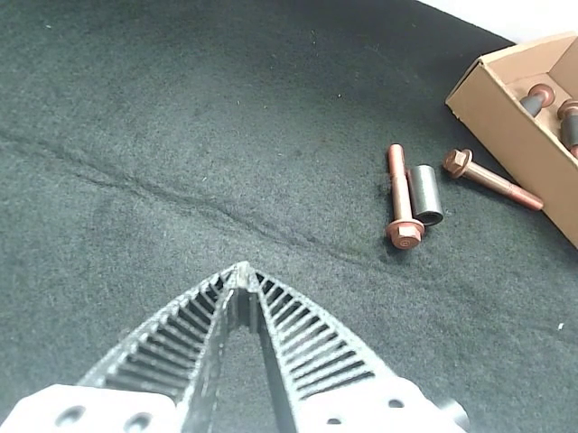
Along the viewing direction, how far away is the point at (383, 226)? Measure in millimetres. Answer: 229
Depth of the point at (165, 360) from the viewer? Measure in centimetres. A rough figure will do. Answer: 9
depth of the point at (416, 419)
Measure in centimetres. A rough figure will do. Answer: 7
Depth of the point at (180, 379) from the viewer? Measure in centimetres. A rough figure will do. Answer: 8
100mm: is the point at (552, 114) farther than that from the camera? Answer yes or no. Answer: Yes.
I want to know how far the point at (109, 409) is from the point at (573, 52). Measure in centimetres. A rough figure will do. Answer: 41
